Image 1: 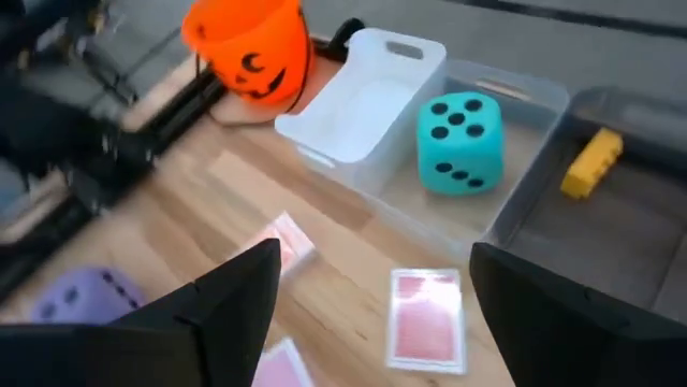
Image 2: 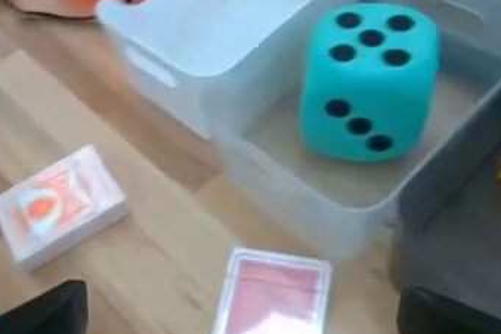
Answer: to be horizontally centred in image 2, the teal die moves left.
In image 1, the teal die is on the right.
